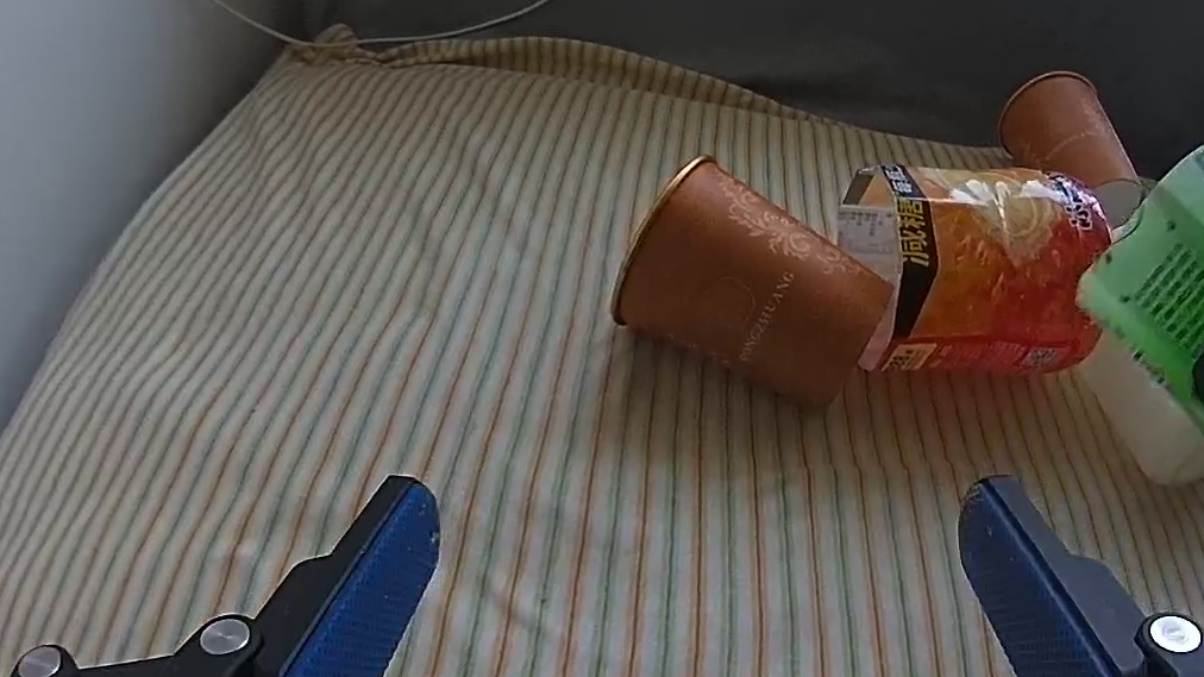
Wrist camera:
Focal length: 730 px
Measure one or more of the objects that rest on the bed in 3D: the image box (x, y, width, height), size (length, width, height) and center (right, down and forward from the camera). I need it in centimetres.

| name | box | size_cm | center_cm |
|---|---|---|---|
| brown paper cup | [612, 156, 280, 249] | [8.2, 4.1, 6.2] | [5.0, -0.8, 24.7] |

